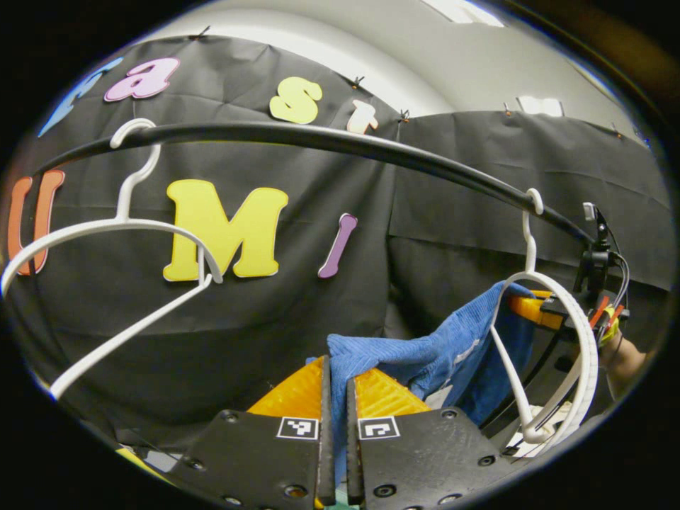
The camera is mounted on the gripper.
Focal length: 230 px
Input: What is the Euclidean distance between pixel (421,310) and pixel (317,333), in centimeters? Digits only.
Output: 42.6
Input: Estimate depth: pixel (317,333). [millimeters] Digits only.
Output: 790
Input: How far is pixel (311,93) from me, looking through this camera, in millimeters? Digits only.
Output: 586
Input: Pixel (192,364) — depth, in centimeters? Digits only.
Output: 46.4
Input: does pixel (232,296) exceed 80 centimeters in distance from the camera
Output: no
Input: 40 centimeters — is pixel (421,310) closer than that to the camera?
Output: no
